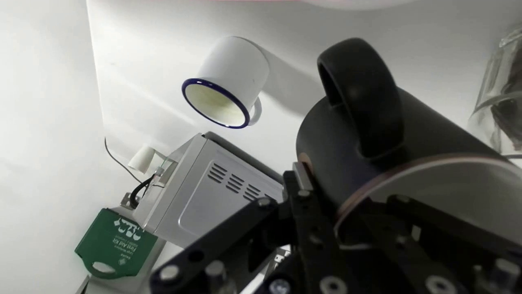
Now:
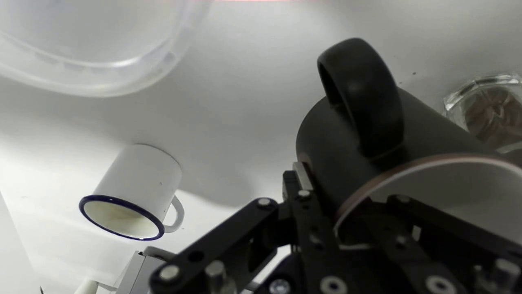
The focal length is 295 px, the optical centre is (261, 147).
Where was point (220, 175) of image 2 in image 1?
[304, 84]
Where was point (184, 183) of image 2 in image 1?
[267, 85]
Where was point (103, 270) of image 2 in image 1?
[162, 141]
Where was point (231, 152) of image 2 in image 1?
hidden
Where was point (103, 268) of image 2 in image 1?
[162, 139]
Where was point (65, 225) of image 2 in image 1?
[142, 96]
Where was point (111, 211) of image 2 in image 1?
[207, 95]
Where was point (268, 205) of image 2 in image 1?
on the gripper
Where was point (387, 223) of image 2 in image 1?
on the gripper
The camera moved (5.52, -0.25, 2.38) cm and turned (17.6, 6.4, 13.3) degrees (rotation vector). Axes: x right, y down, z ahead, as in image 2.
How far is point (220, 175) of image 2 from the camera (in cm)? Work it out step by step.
Same point in image 1: (304, 84)
Lens distortion: small
Without the rotation = (304, 84) rotated by (-17.6, -6.4, -13.3) degrees = (265, 171)
Shift in x = 265 - 220 = 45 px
Pixels from centre = 265 - 261 = 4 px
Depth = (focal length × move right - pixels from centre × move ahead) / shift = (295 × 5.52 - 4 × 2.38) / 45 = (1628.4 - 9.52) / 45 = 1618.88 / 45 = 36.0 cm
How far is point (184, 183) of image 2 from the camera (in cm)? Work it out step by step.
Same point in image 1: (267, 85)
Lens distortion: small
Without the rotation = (267, 85) rotated by (-17.6, -6.4, -13.3) degrees = (230, 180)
Shift in x = 230 - 184 = 46 px
Pixels from centre = 230 - 261 = -31 px
Depth = (focal length × move right - pixels from centre × move ahead) / shift = (295 × 5.52 - (-31) × 2.38) / 46 = (1628.4 - (-73.78)) / 46 = 1702.18 / 46 = 37.0 cm
